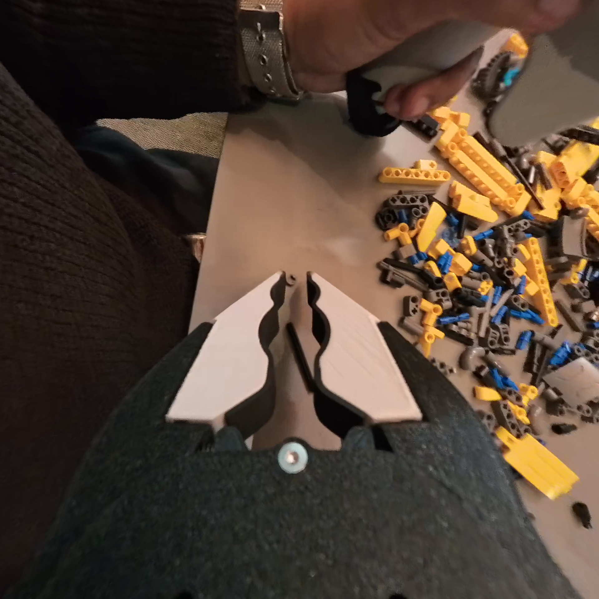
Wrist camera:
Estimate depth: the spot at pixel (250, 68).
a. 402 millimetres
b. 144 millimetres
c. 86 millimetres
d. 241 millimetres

b

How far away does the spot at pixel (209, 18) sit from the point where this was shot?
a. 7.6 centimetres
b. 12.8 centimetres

b

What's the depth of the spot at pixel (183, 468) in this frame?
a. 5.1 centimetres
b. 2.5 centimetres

a

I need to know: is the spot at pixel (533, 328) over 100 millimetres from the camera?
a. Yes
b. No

a

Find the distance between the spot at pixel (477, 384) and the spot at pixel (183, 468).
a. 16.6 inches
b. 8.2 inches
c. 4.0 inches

b

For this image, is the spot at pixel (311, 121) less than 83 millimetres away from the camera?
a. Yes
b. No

b

